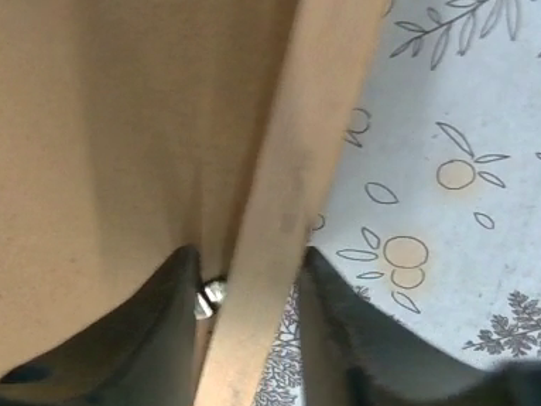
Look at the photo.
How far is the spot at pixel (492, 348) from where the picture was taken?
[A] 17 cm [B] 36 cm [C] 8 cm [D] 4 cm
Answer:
[A]
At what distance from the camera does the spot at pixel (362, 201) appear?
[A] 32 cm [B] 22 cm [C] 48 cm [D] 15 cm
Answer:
[D]
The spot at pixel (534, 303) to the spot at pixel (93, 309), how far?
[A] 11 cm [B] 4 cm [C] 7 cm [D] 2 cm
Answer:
[A]
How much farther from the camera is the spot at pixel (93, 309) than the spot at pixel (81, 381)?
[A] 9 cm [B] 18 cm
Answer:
[A]
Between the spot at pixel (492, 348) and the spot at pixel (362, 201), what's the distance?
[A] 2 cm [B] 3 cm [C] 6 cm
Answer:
[C]
